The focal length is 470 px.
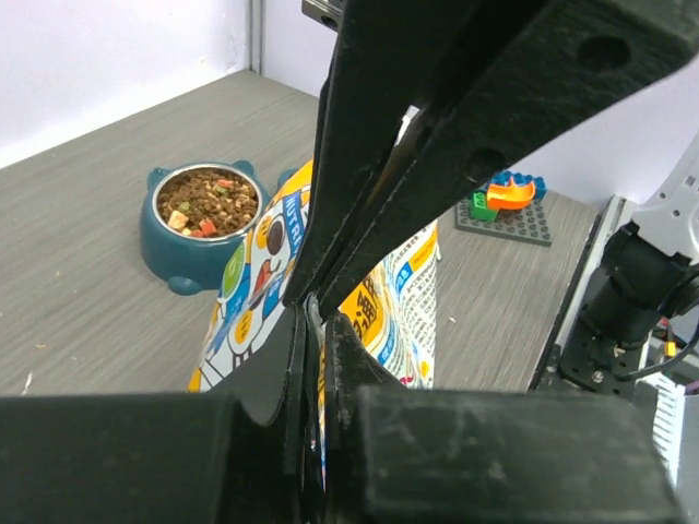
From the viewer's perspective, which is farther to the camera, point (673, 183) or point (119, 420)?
point (673, 183)

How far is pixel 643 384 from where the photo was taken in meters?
0.494

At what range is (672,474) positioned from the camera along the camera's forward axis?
0.106 feet

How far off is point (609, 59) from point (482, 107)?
21mm

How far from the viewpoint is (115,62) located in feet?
2.358

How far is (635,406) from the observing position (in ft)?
1.546

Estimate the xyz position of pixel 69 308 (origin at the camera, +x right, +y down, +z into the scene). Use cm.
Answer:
(-28.6, 4.7, 46.2)

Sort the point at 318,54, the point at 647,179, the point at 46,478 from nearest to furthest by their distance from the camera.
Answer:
the point at 46,478, the point at 647,179, the point at 318,54

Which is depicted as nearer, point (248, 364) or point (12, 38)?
point (248, 364)

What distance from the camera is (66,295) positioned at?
18.65 inches

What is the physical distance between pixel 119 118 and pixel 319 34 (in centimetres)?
39.5

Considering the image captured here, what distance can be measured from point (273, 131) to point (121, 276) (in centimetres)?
38.2

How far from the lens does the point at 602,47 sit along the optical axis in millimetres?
70

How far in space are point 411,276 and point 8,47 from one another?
0.632 meters

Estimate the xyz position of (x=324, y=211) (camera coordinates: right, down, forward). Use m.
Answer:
(-0.006, -0.013, 0.118)

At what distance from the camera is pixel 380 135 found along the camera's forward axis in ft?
0.324

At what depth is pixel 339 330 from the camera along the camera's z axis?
0.123m

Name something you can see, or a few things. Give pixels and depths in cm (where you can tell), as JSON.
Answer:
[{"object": "pet food", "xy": [208, 202], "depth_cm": 50.8}, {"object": "teal bowl", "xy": [186, 259], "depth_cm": 48.5}, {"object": "bag", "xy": [401, 295]}]
